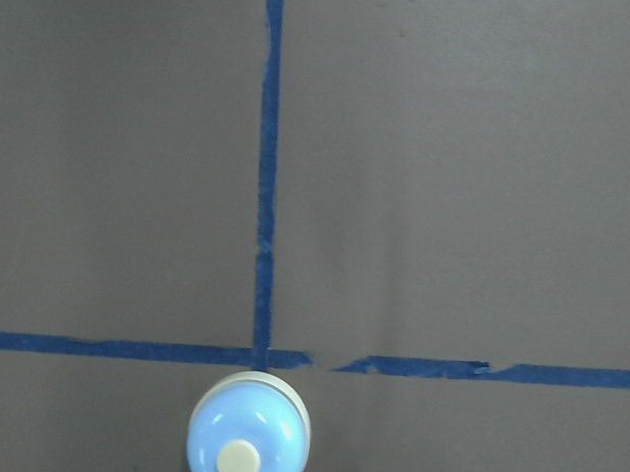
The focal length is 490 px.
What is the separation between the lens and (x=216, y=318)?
0.904ft

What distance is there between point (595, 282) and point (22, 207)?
0.32 metres

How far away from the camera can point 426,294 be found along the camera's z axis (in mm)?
272

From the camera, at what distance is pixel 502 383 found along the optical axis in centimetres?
26.8

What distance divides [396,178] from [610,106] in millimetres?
126

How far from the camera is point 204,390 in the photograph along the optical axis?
273 mm

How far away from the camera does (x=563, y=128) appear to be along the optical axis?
275 millimetres

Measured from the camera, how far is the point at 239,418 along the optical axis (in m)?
0.24

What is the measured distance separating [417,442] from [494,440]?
0.04 m

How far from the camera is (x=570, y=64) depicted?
27.7cm

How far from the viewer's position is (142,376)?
0.903 ft

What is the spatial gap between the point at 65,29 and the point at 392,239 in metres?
0.23

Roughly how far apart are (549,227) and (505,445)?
12.1 cm

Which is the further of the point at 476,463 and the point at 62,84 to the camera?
the point at 62,84

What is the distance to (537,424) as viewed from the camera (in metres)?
0.27

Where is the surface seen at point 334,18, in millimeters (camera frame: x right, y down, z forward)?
(11, -125, 283)

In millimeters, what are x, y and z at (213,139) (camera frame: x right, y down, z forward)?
(-58, -55, 282)

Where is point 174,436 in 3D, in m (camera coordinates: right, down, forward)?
(-0.077, 0.111, 0.273)

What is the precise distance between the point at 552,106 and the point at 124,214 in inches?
9.77
